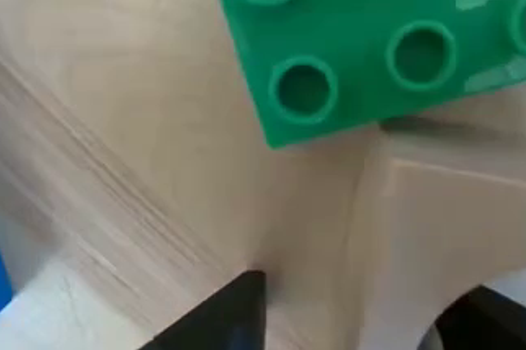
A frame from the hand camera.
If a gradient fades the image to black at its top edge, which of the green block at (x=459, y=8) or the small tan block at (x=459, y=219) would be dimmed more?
The green block
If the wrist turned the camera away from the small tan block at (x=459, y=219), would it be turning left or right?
Left
